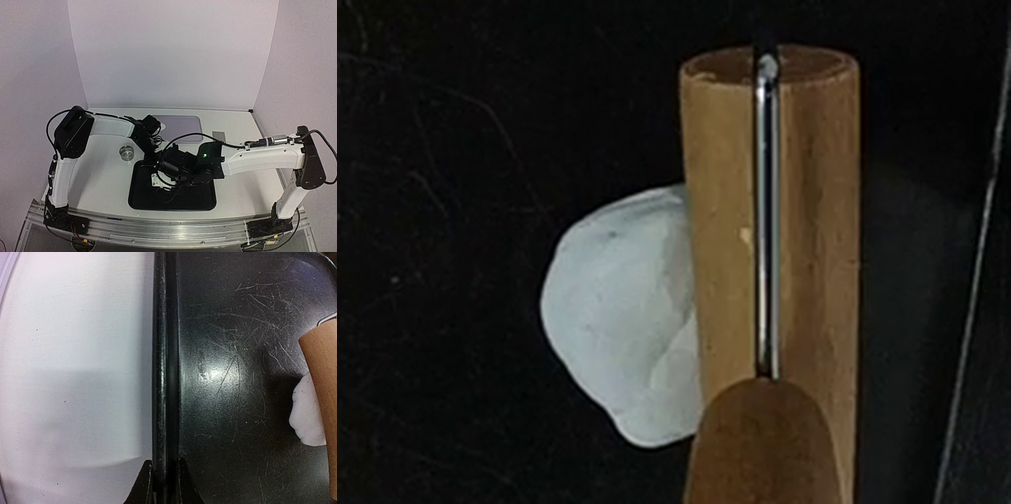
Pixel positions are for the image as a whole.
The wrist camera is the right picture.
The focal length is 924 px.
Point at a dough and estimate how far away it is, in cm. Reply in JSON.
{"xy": [620, 309], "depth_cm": 18.1}
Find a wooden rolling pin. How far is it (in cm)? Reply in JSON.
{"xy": [764, 444], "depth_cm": 12.4}
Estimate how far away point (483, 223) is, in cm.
18.4
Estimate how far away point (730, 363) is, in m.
0.157
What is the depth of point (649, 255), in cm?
17.6
